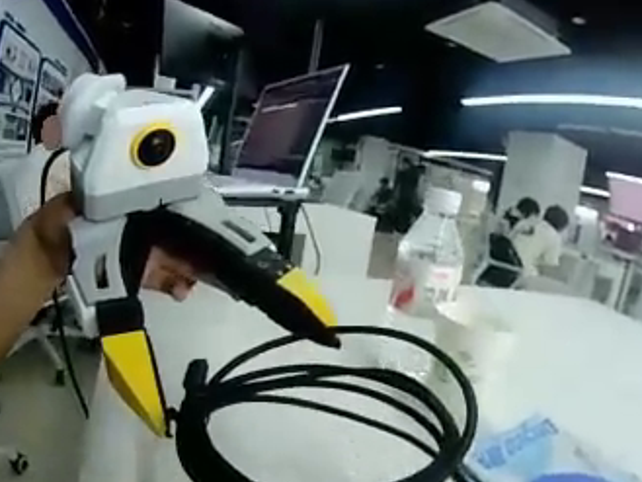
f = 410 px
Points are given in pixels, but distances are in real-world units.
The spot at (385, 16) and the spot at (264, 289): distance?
435.4 cm
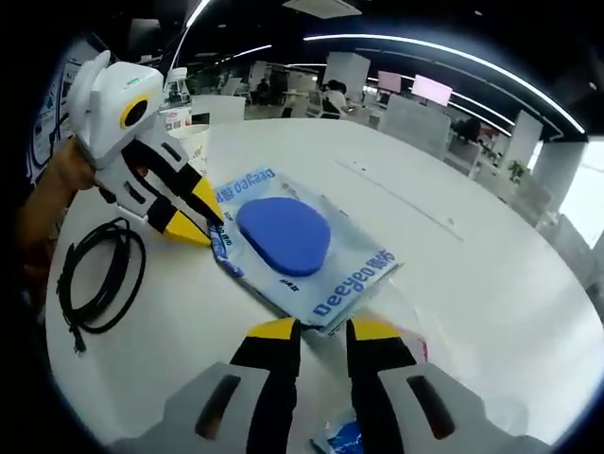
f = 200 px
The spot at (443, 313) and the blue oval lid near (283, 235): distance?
17.5 cm
